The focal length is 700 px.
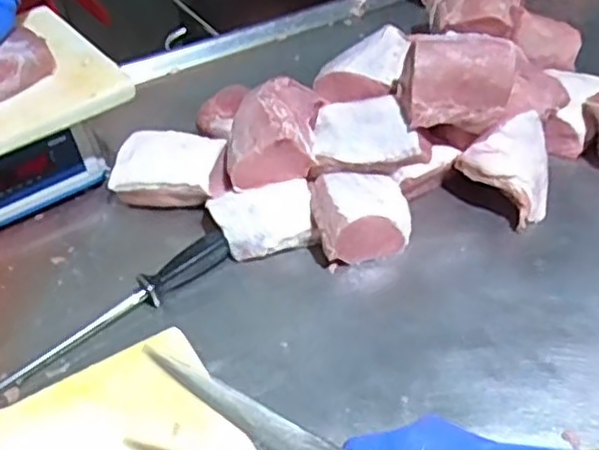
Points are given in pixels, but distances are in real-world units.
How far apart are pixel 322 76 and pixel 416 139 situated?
0.203m

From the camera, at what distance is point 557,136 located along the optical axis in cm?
102.9

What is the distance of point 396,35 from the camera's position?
1.068m

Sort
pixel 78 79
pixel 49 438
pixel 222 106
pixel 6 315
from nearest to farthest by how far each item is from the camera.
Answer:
1. pixel 49 438
2. pixel 6 315
3. pixel 78 79
4. pixel 222 106

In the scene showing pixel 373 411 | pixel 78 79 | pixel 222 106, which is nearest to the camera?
pixel 373 411

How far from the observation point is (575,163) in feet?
3.365

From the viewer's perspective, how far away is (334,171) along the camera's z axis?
94.8 cm

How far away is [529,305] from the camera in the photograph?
0.831 metres

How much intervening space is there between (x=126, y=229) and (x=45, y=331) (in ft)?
0.628

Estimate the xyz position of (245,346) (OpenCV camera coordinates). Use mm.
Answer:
(-62, 137, 794)

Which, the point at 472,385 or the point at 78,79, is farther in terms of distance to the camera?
the point at 78,79

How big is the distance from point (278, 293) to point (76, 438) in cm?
36.5

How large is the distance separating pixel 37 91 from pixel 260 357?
0.484 m

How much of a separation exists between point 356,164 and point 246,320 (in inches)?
10.38

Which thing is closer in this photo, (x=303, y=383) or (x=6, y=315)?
(x=303, y=383)

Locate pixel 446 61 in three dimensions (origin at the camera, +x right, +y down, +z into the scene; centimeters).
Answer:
(18.8, -20.9, 90.7)

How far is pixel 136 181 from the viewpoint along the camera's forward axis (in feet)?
3.251

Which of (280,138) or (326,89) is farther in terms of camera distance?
(326,89)

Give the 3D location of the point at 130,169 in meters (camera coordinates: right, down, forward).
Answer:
(-0.245, -0.080, 1.013)

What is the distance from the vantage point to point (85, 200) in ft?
3.440

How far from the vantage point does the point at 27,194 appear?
99.7 centimetres

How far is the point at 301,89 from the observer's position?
98.9 centimetres

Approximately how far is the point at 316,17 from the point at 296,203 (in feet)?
2.190
